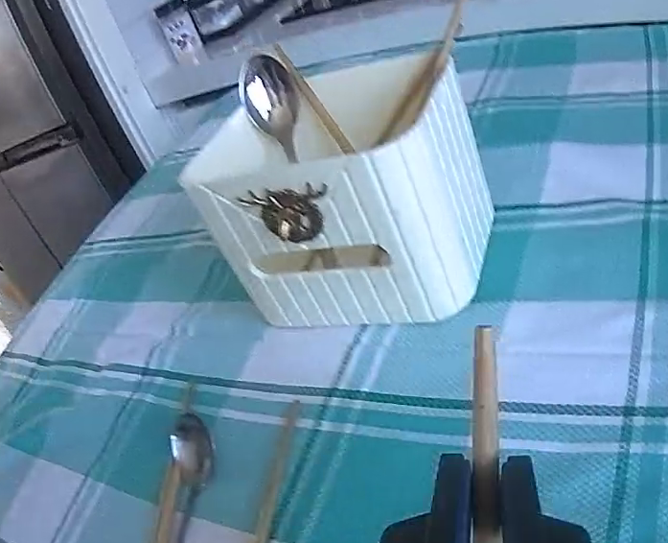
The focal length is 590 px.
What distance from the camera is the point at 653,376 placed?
0.867ft

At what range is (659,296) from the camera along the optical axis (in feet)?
0.980

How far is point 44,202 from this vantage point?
4.215 feet

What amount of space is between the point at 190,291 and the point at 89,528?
219 mm

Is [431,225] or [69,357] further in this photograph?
[69,357]

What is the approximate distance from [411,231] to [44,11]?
871 millimetres

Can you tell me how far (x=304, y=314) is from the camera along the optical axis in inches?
15.42

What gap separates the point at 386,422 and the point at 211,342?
0.564 feet

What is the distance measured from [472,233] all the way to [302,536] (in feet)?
0.678

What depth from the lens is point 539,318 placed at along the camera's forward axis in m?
0.326

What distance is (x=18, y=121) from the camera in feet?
3.663

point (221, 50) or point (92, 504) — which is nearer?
point (92, 504)

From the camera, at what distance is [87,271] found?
62.3 centimetres

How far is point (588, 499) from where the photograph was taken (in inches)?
9.19

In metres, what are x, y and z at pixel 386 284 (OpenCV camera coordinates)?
(0.031, 0.008, 0.345)

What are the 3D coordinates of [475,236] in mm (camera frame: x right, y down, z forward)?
(89, -22, 365)

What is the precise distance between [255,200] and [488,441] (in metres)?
0.233

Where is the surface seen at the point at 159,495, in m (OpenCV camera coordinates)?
(-0.117, 0.136, 0.345)

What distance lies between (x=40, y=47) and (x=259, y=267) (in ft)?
2.722

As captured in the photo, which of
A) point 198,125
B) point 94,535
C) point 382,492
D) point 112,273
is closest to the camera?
point 382,492

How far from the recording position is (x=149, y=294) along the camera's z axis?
0.530 metres

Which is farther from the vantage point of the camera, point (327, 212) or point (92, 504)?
point (92, 504)

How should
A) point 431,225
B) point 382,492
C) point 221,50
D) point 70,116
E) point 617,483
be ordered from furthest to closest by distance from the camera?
1. point 70,116
2. point 221,50
3. point 431,225
4. point 382,492
5. point 617,483
